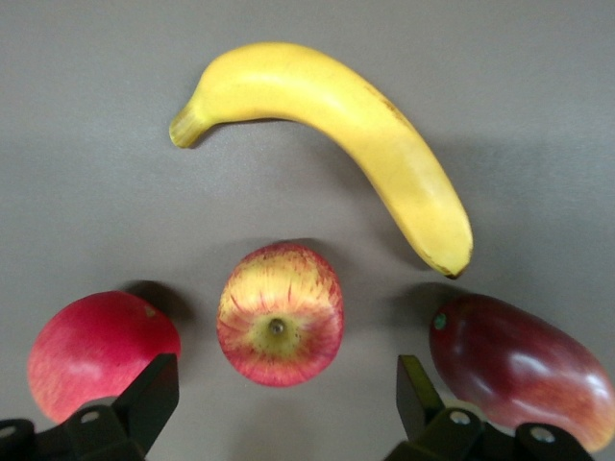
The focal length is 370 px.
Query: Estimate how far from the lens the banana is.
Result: 7.6in.
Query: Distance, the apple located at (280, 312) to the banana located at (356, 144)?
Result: 3.7in.
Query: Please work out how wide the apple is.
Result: 2.5in.
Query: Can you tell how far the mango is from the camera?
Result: 7.6in.
